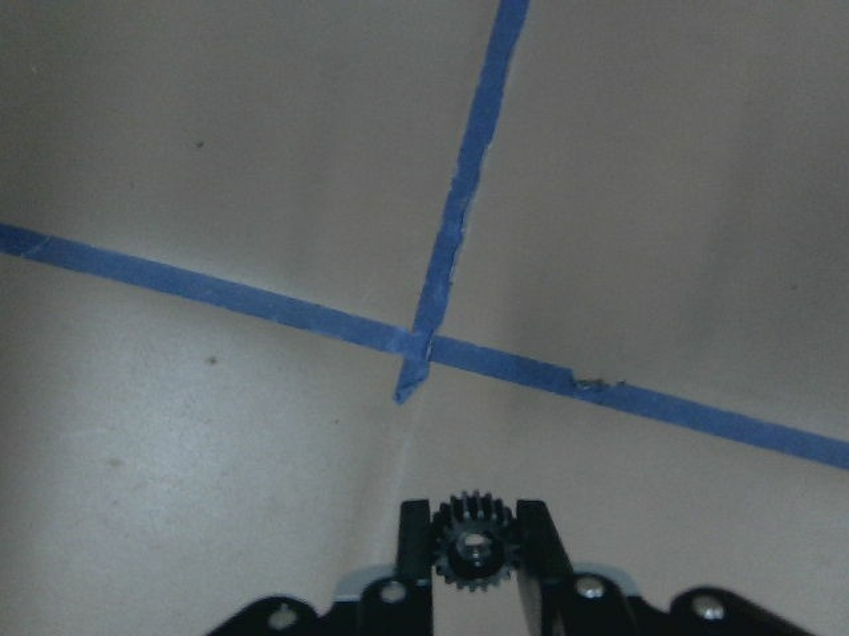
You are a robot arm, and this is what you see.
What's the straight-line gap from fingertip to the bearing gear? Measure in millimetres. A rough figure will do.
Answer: 8 mm
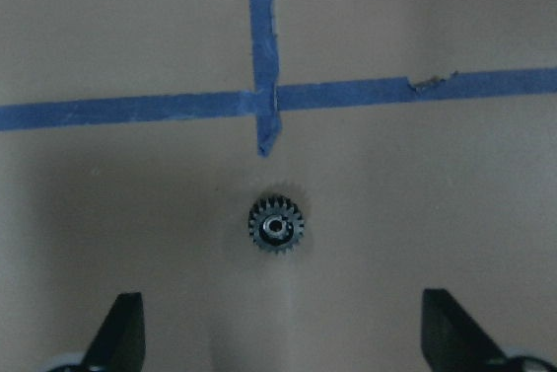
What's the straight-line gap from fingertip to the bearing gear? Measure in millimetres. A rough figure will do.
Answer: 31 mm
